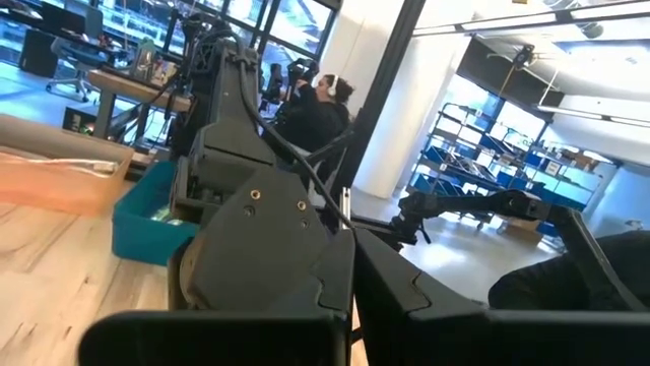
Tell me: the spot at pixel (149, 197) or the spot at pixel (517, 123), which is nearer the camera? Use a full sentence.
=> Of the spot at pixel (149, 197) and the spot at pixel (517, 123), the shallower in depth is the spot at pixel (149, 197).
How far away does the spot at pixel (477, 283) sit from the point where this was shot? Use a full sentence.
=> From the lens, the spot at pixel (477, 283) is about 11.1 ft away.
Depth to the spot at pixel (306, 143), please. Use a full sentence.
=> From the viewpoint of this photo, the spot at pixel (306, 143) is 7.6 ft away.
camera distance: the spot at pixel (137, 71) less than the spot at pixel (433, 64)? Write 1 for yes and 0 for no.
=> 1
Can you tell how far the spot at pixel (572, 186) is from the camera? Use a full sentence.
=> Looking through the camera, the spot at pixel (572, 186) is about 17.3 ft away.
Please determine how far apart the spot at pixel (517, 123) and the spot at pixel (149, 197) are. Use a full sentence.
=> A string stretched from the spot at pixel (517, 123) to the spot at pixel (149, 197) would measure 19.7 ft.
